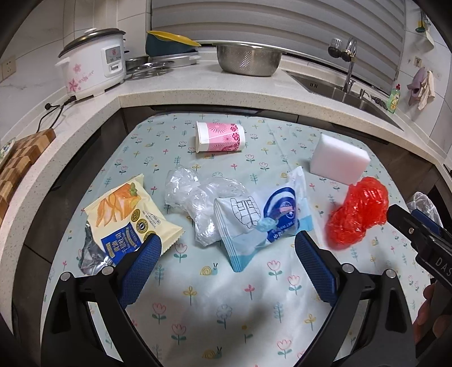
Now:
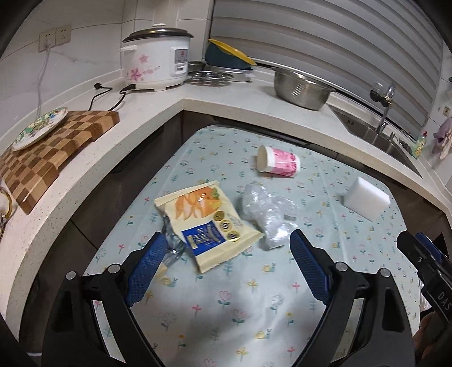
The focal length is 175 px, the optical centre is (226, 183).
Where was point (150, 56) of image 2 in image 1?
[83, 64]
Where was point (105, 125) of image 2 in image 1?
[41, 145]
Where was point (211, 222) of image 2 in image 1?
[129, 224]
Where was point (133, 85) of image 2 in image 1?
[74, 97]
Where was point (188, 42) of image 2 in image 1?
[119, 39]
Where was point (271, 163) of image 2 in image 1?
[204, 139]
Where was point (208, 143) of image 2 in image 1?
[145, 136]
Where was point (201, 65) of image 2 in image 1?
[144, 59]
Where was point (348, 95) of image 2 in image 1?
[306, 58]
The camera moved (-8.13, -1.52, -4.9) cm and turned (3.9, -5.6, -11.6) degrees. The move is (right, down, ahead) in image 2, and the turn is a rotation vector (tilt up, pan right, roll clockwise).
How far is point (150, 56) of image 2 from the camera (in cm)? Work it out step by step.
In image 1: (83, 64)
Lens distortion: too large to triangulate
Depth by eye ≈ 39.1 cm
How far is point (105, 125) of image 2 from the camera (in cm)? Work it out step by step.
In image 1: (41, 145)
Lens distortion: too large to triangulate
Depth by eye ≈ 27.7 cm
